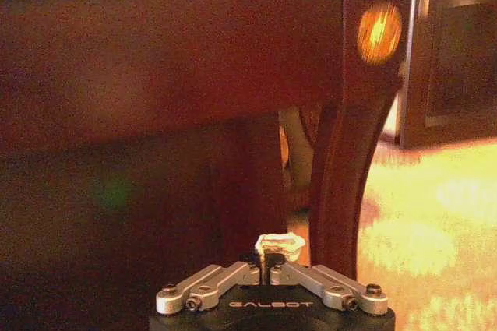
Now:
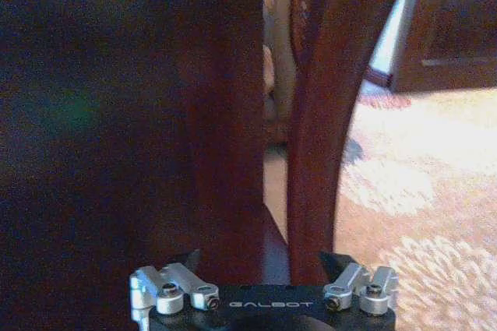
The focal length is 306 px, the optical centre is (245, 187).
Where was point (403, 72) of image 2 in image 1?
[408, 132]
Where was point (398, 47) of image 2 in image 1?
[402, 110]
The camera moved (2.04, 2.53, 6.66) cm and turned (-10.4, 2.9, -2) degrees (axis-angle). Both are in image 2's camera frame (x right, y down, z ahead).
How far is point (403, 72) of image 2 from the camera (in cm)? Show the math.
Same point in image 1: (408, 132)
Lens distortion: small
Corrected for the turn = (408, 132) rotated by (10.4, -2.9, 2) degrees = (399, 80)
Parallax in y = 80 - 72 = 8 px, too small to triangulate
Depth by eye ≈ 174.0 cm
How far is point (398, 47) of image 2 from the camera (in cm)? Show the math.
Same point in image 1: (402, 110)
Lens distortion: small
Corrected for the turn = (402, 110) rotated by (10.4, -2.9, 2) degrees = (396, 56)
Parallax in y = 56 - 47 = 9 px, too small to triangulate
Depth by eye ≈ 171.5 cm
